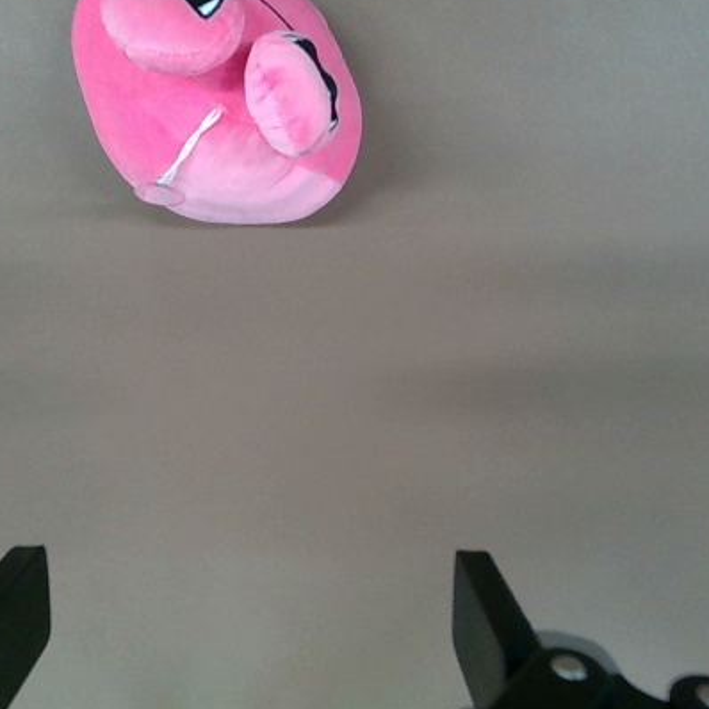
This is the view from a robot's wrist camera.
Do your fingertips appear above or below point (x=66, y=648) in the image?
above

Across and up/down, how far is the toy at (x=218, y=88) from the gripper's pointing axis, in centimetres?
left 2.9 / up 15.1

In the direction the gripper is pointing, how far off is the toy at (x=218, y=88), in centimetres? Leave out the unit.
19.4

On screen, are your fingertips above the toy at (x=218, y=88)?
no

